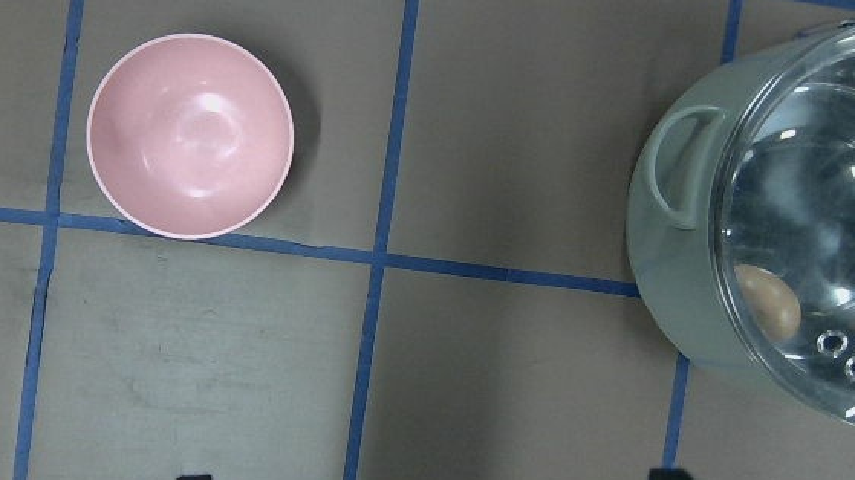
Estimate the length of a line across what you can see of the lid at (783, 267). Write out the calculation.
True span: about 18.4 cm
Opposite edges: (783, 69), (783, 385)
Span in the image = 385 - 69 = 316 px
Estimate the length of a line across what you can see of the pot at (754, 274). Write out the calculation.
True span: about 21.1 cm
Opposite edges: (741, 58), (741, 382)
Span in the image = 382 - 58 = 324 px
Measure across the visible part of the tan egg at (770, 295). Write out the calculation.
True span: about 5.4 cm
Opposite edges: (755, 266), (791, 337)
Span in the image = sqrt((791 - 755)^2 + (337 - 266)^2) = 80 px
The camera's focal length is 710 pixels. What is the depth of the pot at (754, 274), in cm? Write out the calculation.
Depth = focal length * true span / span in the image = 710 * 21.1 / 324 = 46.2 cm
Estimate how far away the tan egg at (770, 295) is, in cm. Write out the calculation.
Depth = focal length * true span / span in the image = 710 * 5.4 / 80 = 47.9 cm
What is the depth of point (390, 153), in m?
0.53
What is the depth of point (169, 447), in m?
0.53
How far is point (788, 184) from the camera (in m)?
0.50
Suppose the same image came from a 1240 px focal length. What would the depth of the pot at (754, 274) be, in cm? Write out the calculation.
Depth = focal length * true span / span in the image = 1240 * 21.1 / 324 = 80.8 cm
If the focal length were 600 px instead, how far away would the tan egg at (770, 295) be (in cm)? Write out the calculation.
Depth = focal length * true span / span in the image = 600 * 5.4 / 80 = 40.5 cm
